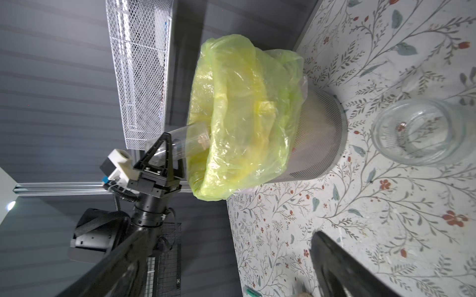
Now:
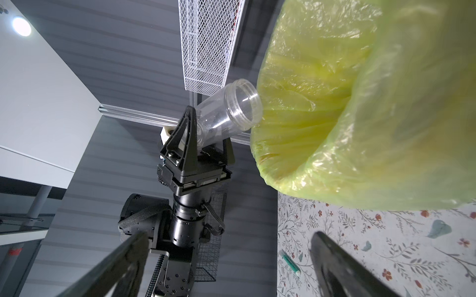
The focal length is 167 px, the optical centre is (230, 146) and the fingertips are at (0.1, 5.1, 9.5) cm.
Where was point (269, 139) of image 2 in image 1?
[200, 171]
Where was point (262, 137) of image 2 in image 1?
[195, 171]
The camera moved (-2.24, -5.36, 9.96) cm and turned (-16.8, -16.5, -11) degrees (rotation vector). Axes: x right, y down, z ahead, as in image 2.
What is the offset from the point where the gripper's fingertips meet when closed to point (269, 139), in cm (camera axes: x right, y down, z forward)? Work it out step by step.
Match in image 1: (200, 171)
Lens distortion: small
With the camera's turn undone = (200, 171) rotated by (16.8, 16.5, 11) degrees = (249, 120)
Disparity in x = 249 - 269 = -20 px
Pixels from centre = 249 - 230 = 19 px
Depth = (focal length × move right - pixels from centre × move ahead) / disparity = (167 × (-2.24) - 19 × 9.96) / (-20) = (-374.08 - 189.24) / (-20) = -563.32 / (-20) = 28.2 cm
Right of the camera = (x - centre x) × depth / focal length = (269 - 230) × 28.2 / 167 = 6.6 cm
Down from the camera = (y - centre y) × depth / focal length = (139 - 146) × 28.2 / 167 = -1.2 cm
Offset = (right, down, depth) - fingertips = (6.6, -1.2, 28.2) - (0.1, 5.1, 9.5) = (6.5, -6.3, 18.7) cm
Would the fingertips close on that exact spot? no
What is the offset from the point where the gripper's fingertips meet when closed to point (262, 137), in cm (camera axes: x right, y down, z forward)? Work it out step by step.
Match in image 1: (195, 171)
Lens distortion: small, but non-square pixels can throw off triangulation
Depth by eye ≈ 29.6 cm
Right of the camera ≈ 5.7 cm
Down from the camera ≈ -1.4 cm
Offset = (right, down, depth) - fingertips = (5.7, -1.4, 29.6) - (0.1, 5.1, 9.5) = (5.6, -6.5, 20.1) cm
Would the fingertips close on that exact spot? no
